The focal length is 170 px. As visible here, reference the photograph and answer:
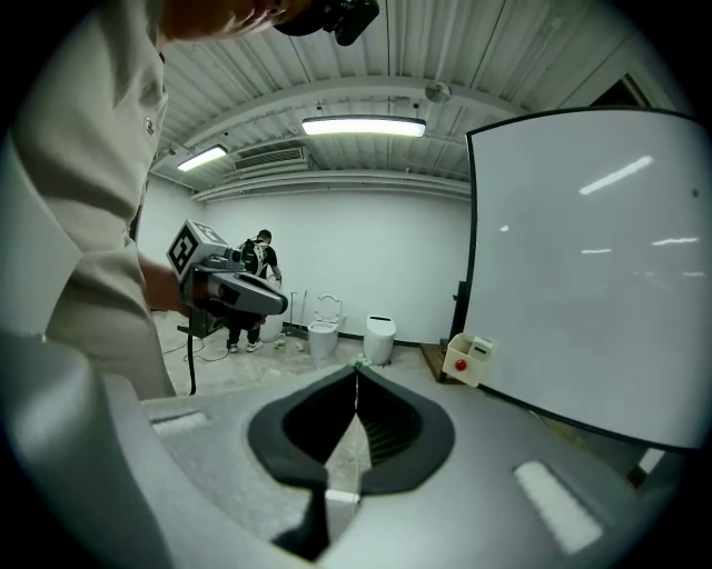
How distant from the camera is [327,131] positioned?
1.354 m

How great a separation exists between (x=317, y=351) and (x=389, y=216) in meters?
2.273

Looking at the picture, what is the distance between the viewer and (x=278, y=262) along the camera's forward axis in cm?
280.7

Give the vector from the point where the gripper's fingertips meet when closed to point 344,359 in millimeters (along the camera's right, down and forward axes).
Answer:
(-160, 933, 1951)

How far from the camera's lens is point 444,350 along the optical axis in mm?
2248

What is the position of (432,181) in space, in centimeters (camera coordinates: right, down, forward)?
(106.0, -144.5, 204.1)

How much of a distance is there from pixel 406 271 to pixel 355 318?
1.112 meters

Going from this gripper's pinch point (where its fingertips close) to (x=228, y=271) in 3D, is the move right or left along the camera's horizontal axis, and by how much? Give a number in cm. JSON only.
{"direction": "left", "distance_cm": 17.3}

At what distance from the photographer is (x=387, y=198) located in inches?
99.81

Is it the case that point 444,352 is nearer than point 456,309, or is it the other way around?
point 456,309

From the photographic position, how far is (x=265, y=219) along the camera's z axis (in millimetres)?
2822

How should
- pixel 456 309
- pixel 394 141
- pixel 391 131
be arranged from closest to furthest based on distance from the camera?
pixel 456 309 < pixel 391 131 < pixel 394 141

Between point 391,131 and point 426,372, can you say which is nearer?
point 391,131

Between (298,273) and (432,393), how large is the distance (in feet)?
8.413

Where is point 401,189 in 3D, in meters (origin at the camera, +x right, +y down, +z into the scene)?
(0.684, -1.474, 2.373)

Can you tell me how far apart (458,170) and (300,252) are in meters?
2.879

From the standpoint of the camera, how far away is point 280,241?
2789 millimetres

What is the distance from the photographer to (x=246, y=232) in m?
2.886

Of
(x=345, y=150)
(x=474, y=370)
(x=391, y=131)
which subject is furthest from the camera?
(x=345, y=150)

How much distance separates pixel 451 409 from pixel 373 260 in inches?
85.41

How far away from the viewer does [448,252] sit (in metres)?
2.463

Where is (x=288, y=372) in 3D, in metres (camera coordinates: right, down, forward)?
(-0.742, 0.969, 1.616)

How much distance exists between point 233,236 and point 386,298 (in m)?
3.282

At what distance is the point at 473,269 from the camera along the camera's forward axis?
0.473 metres

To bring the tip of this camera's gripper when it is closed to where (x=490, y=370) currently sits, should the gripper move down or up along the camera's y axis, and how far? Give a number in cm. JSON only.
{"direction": "down", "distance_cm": 21.4}

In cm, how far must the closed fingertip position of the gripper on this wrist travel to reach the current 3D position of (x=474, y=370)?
44.6

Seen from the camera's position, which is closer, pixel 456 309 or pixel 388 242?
pixel 456 309
